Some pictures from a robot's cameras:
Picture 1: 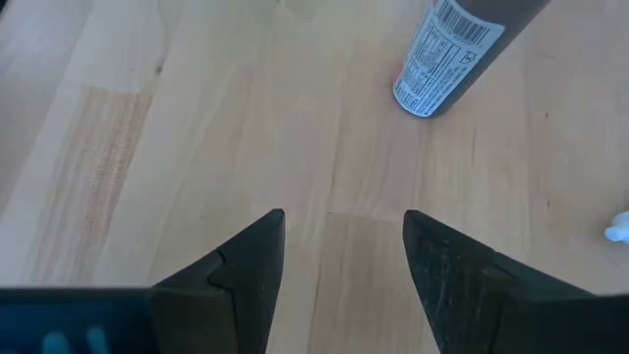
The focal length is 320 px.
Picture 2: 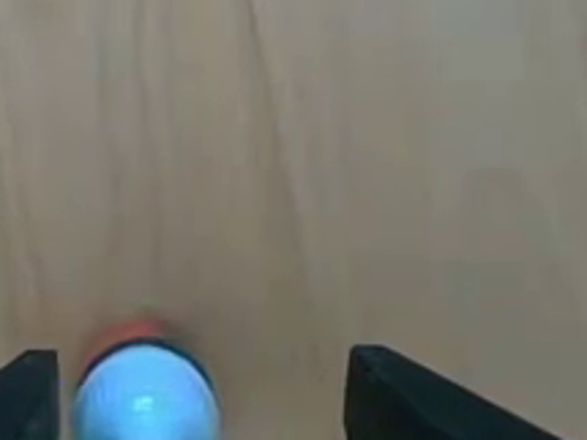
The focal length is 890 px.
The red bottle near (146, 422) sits 101 mm from the camera.
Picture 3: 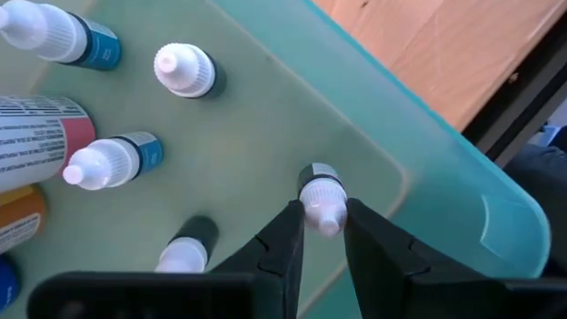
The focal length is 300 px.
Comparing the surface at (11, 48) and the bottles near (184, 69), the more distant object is the surface at (11, 48).
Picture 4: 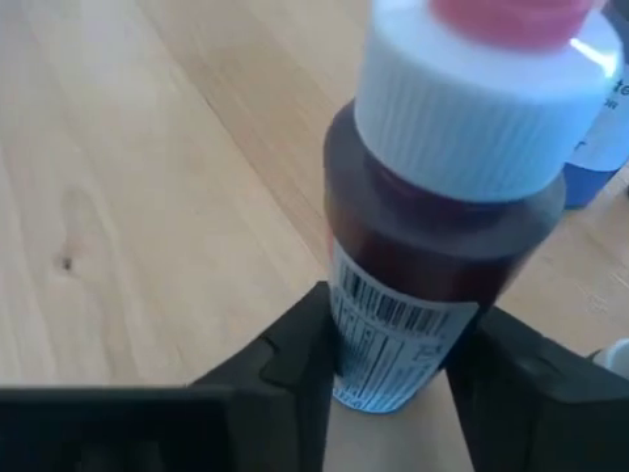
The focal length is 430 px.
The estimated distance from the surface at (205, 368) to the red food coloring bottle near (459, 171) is 91 mm.
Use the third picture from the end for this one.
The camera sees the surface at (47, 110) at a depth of 129 mm.
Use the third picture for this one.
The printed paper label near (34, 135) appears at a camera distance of 100 mm.
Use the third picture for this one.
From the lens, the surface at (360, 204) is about 97 mm away.
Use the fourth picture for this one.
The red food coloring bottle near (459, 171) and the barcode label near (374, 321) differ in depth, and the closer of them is the red food coloring bottle.
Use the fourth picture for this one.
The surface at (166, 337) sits 118 mm from the camera.
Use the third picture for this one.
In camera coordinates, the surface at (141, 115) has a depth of 134 mm.
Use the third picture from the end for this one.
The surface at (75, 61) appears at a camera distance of 130 mm.
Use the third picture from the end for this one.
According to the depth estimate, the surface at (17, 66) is 128 mm from the camera.
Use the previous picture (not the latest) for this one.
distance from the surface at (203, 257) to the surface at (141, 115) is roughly 70 mm
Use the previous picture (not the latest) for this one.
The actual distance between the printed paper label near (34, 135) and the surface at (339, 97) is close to 118 mm.
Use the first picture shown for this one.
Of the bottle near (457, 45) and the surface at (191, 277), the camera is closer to the surface at (191, 277).
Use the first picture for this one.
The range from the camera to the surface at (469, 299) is 69 mm.
